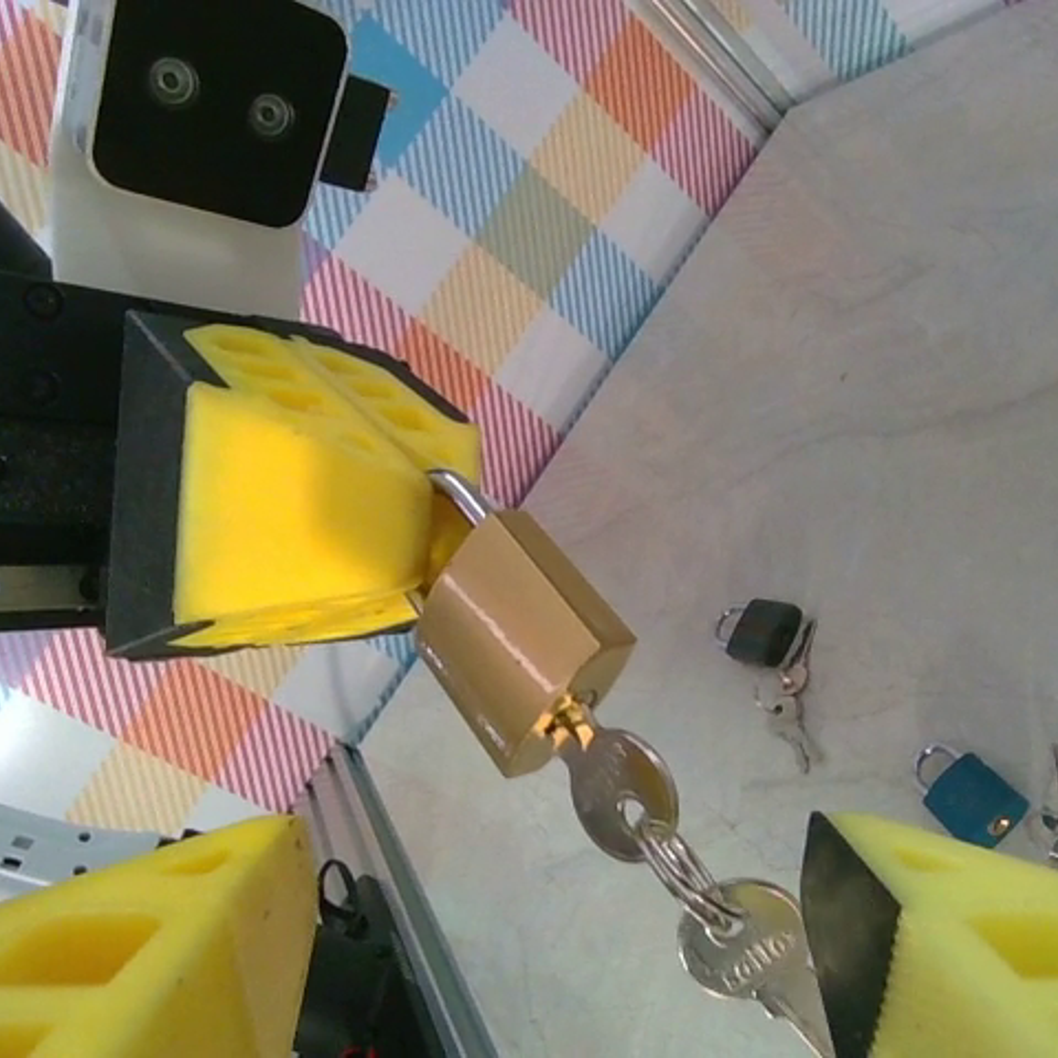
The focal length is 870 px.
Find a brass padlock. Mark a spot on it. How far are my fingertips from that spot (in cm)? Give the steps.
Where the fingertips would meet: at (559, 858), depth ~ 9.3 cm
Brass padlock: at (523, 640), depth ~ 10.1 cm
Ahead = object depth - fingertip depth = 10.1 - 9.3 = 0.8 cm
Right of the fingertips ~ -0.4 cm
Down from the fingertips ~ -2.3 cm
Straight-line distance = sqrt(ahead**2 + right**2 + down**2) = sqrt(0.8**2 + (-0.4)**2 + (-2.3)**2) = 2.5 cm
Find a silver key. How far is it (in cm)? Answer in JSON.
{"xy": [622, 790], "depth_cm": 9.9}
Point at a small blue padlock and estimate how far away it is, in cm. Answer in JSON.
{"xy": [973, 796], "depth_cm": 28.0}
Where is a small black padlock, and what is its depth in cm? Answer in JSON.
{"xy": [759, 631], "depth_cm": 40.4}
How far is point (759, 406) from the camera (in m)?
0.55
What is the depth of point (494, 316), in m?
0.78
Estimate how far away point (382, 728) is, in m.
0.72
